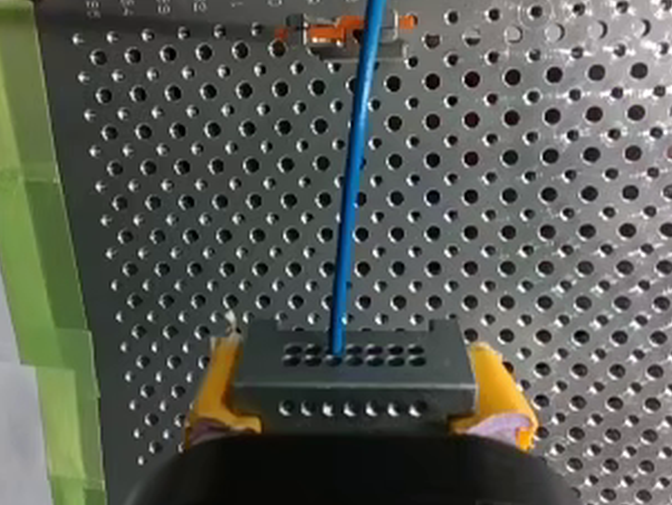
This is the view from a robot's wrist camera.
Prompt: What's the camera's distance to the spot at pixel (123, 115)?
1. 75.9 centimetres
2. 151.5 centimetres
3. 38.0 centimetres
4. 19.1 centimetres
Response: 3. 38.0 centimetres

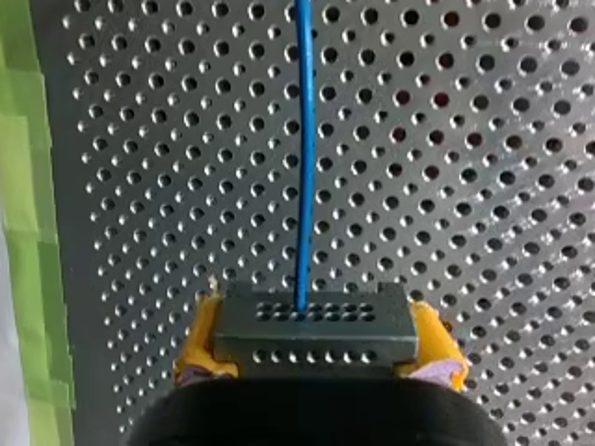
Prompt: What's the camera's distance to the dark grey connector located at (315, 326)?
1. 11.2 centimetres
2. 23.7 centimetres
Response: 1. 11.2 centimetres

